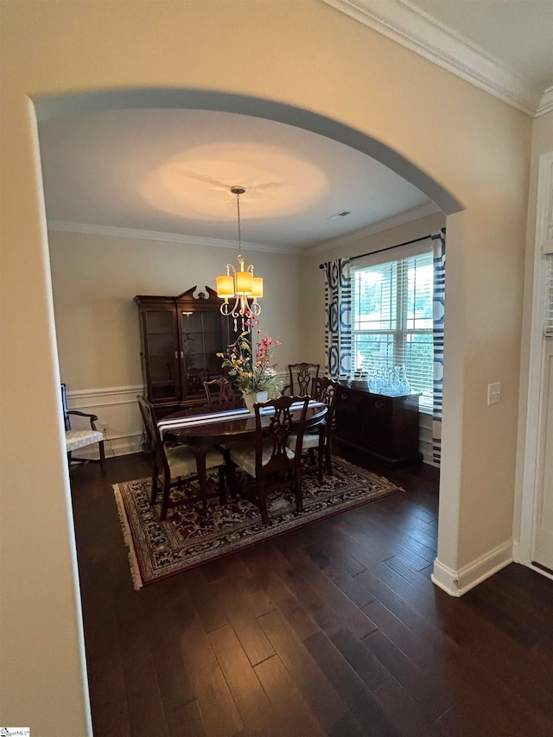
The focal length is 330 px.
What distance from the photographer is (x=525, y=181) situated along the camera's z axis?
194 cm

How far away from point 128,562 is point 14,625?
4.95 ft

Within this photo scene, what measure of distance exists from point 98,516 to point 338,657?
7.12 ft

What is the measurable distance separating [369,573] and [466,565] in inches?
21.7

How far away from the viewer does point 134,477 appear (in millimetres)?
3561

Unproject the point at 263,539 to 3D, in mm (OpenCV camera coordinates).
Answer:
(-97, 1233, 2402)

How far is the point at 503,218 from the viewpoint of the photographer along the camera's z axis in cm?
185

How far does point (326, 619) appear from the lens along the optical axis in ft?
5.68

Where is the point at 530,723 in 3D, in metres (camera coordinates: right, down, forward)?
(0.96, 1.34, 1.26)

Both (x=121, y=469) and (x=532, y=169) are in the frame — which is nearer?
(x=532, y=169)

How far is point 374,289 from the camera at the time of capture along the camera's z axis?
427 centimetres

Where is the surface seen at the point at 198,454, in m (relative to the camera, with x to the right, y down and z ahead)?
(-0.61, 0.66, 2.58)

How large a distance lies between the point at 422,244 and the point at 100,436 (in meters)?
4.03

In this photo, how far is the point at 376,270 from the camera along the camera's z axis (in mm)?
4203

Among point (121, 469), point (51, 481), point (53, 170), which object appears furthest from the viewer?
point (121, 469)

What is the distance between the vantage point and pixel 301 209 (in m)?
3.45

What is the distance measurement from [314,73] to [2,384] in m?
1.42

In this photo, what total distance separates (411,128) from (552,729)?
8.00ft

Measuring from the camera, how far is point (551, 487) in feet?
6.46

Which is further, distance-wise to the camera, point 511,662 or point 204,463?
point 204,463

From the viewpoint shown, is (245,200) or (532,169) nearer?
(532,169)

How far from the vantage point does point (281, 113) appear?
120 cm

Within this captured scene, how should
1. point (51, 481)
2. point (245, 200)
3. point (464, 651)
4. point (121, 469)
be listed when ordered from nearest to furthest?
point (51, 481)
point (464, 651)
point (245, 200)
point (121, 469)
